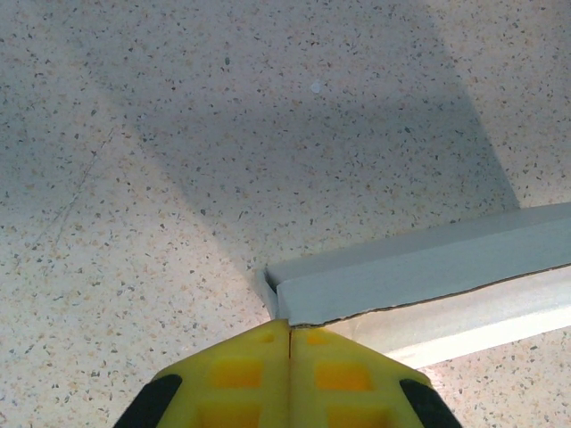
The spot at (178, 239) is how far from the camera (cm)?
Approximately 22.8 cm.
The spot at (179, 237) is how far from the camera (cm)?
Approximately 22.9 cm.
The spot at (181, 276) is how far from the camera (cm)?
Approximately 22.7 cm.
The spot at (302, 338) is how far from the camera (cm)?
Approximately 7.9 cm.
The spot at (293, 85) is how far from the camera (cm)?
Approximately 24.3 cm.
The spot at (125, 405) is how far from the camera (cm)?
Approximately 21.8 cm.
